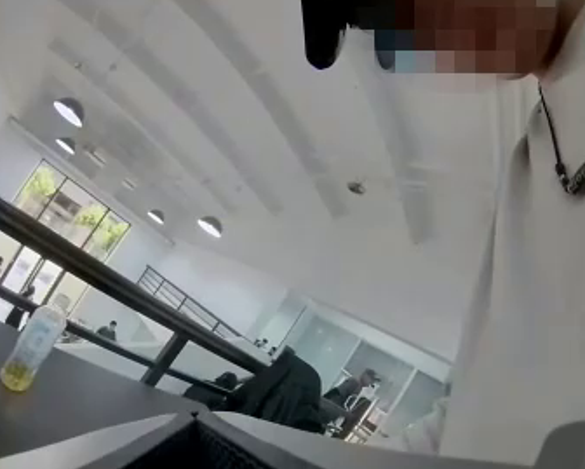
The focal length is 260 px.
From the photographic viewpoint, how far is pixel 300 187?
16.133 feet

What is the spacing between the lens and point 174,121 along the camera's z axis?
449.5cm

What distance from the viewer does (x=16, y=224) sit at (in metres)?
0.436

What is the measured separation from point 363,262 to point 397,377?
7.382 feet

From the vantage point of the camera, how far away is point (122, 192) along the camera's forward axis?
6.118m

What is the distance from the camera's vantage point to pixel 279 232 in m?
5.874

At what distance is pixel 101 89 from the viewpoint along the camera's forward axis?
398.1cm

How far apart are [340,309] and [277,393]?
11.130 ft

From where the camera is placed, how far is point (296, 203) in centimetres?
541.2

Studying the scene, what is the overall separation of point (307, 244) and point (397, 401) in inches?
132.09

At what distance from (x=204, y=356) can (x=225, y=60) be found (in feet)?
11.996

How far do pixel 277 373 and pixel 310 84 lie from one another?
317.9 cm

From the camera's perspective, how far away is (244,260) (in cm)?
587.1

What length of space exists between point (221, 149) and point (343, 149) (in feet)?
7.116

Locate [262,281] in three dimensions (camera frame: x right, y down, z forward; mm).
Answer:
(-603, 965, 5411)

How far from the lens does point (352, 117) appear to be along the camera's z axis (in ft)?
10.725

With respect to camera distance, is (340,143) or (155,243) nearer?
(340,143)

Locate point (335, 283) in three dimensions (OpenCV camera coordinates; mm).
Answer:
(739, 808, 4591)

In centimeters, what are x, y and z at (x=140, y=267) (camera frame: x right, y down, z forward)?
(-410.0, 82.5, 628.8)

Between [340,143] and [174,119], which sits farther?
[174,119]

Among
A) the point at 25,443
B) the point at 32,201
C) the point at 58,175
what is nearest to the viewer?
the point at 25,443

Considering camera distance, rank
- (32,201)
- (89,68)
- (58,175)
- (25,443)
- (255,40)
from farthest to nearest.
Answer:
(58,175) → (32,201) → (89,68) → (255,40) → (25,443)

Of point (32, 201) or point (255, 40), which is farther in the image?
point (32, 201)
